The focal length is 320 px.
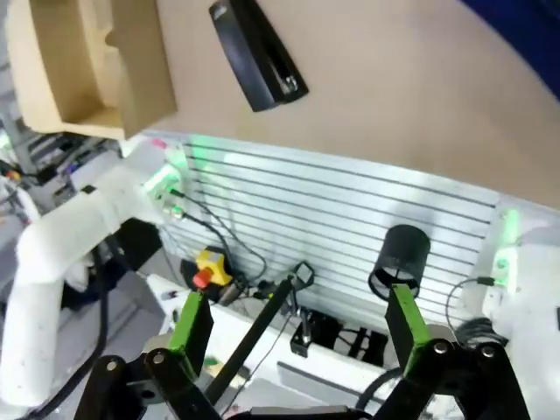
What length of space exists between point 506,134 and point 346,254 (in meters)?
0.412

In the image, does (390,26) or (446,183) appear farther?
(446,183)

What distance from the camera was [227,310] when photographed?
799 millimetres

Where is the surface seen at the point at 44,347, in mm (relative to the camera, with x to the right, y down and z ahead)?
(-417, 233, 421)

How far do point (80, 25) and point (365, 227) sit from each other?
0.574 m

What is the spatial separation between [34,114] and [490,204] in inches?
29.28

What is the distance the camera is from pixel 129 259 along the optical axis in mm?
1914

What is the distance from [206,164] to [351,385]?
0.630 m

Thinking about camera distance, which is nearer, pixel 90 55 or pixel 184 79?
pixel 184 79

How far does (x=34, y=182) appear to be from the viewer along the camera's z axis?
1.635 m

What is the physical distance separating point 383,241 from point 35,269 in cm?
60.7

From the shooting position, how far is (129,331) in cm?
292.9

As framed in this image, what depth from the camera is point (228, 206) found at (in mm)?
681

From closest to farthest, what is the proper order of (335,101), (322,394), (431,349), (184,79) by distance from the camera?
(431,349), (335,101), (184,79), (322,394)

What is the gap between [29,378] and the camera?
376mm

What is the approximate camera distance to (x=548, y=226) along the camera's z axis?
0.338 meters

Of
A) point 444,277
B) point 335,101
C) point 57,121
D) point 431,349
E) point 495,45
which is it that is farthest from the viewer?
point 444,277

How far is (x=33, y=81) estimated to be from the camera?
1.201ft

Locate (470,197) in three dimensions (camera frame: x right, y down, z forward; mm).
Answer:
(270, -27, 398)

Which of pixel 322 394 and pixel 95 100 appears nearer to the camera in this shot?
pixel 95 100

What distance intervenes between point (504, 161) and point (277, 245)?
0.506 m

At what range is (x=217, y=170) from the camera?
0.631 m

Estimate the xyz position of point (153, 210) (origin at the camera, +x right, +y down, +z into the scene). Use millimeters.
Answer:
(-278, -13, 666)
